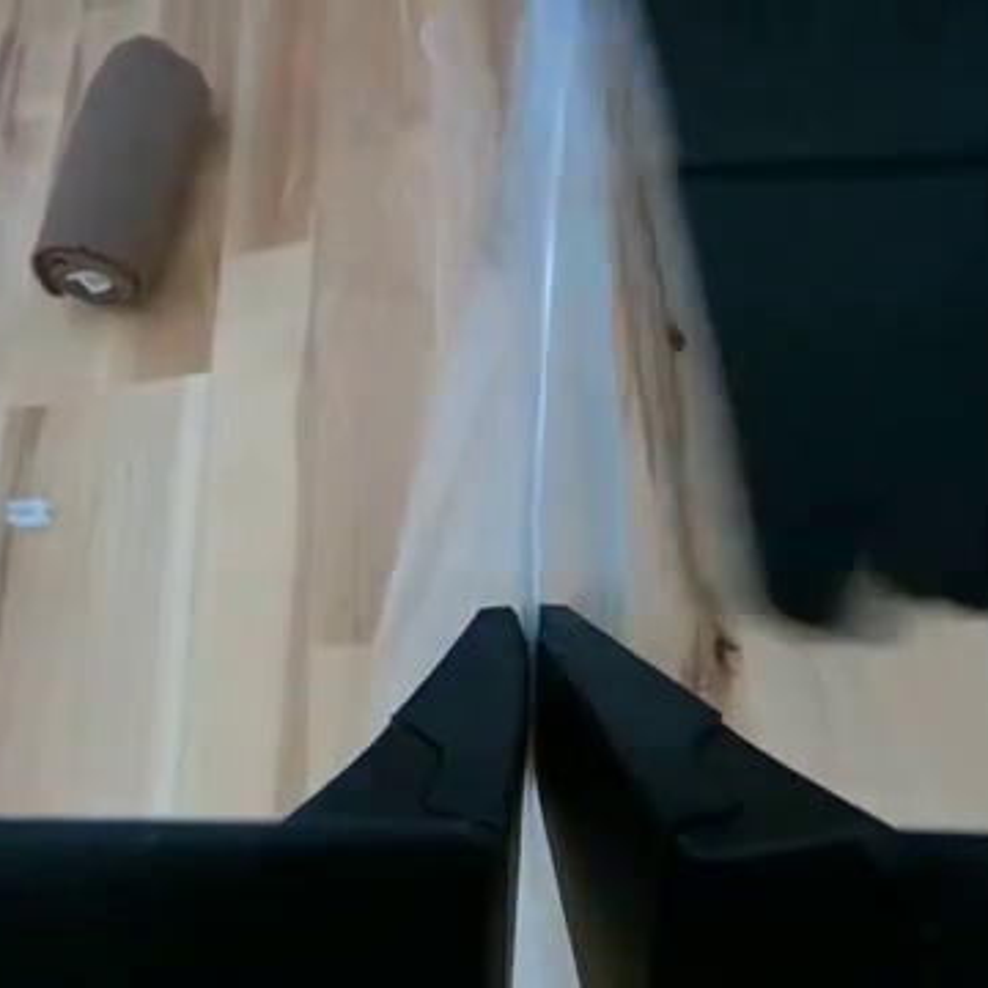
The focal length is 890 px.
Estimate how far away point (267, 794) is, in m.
0.270
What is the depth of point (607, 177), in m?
0.331
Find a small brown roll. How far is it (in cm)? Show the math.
Location: (135, 135)
Edge pixels: (63, 154), (186, 191)
Size in pixels = sqrt((186 - 63)^2 + (191 - 154)^2) = 128 px
Physical size ≈ 4.8 cm
Distance from the camera = focal length * physical size / size in pixels = 890 * 4.8 / 128 = 33.4 cm
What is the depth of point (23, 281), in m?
0.379
